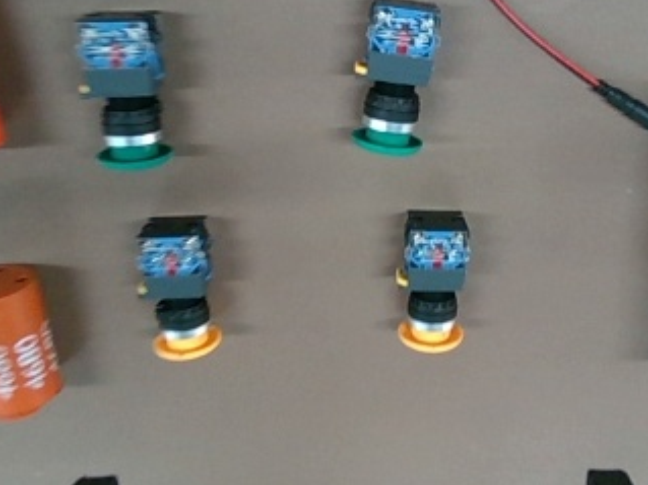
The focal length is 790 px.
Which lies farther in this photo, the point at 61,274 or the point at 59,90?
the point at 61,274

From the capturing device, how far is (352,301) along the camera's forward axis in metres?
0.487

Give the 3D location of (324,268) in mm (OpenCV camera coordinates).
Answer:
(1, 15, 478)

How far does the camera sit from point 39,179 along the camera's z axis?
0.459m

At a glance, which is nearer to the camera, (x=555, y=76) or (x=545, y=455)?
(x=555, y=76)

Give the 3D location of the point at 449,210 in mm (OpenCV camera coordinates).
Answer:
(74, -19, 456)

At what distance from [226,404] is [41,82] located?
230 millimetres

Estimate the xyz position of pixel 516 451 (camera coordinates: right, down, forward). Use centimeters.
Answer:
(13.3, 14.3, 53.6)

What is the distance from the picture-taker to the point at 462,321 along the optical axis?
0.491m

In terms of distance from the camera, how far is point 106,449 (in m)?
0.546

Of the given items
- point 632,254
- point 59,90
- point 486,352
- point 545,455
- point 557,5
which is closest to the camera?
point 557,5

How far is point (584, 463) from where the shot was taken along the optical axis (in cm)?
54.0

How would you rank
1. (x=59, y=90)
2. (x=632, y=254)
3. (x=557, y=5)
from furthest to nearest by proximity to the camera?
1. (x=632, y=254)
2. (x=59, y=90)
3. (x=557, y=5)

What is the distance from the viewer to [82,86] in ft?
1.342

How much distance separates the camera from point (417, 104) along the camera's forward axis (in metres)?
0.402

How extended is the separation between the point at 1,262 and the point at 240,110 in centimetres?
17.3

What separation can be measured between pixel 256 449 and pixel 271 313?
10.7 centimetres

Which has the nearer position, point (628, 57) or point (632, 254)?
point (628, 57)

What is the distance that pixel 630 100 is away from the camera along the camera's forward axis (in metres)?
0.415

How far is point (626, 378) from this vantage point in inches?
19.91

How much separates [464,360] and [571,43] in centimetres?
21.1

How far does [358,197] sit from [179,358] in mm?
138

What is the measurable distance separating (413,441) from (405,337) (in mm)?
105
